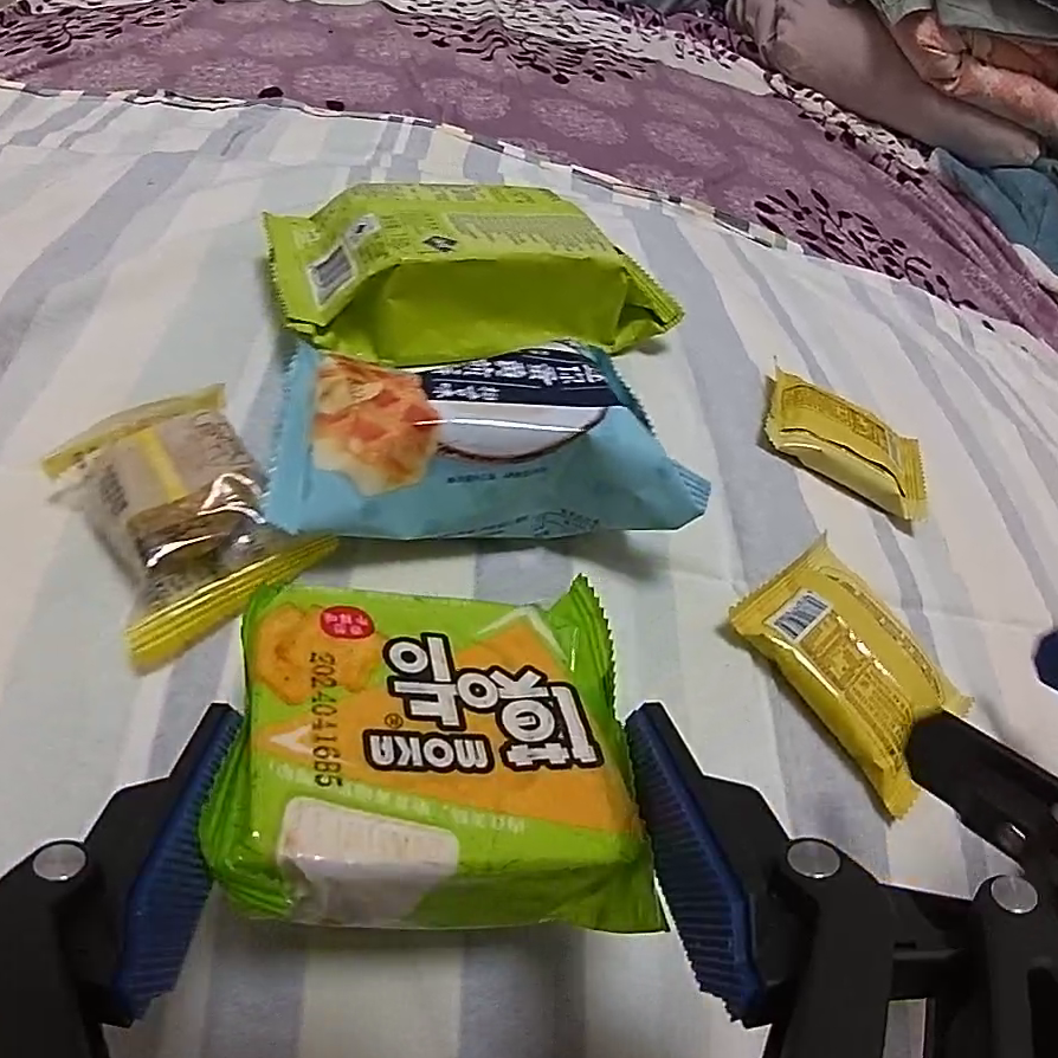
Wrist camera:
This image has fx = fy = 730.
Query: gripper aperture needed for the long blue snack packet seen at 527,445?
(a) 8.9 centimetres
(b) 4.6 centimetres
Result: (b)
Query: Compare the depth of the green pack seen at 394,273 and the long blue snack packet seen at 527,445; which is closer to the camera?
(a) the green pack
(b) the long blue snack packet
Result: (b)
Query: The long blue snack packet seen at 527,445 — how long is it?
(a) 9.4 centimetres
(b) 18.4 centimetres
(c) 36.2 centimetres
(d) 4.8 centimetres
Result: (a)
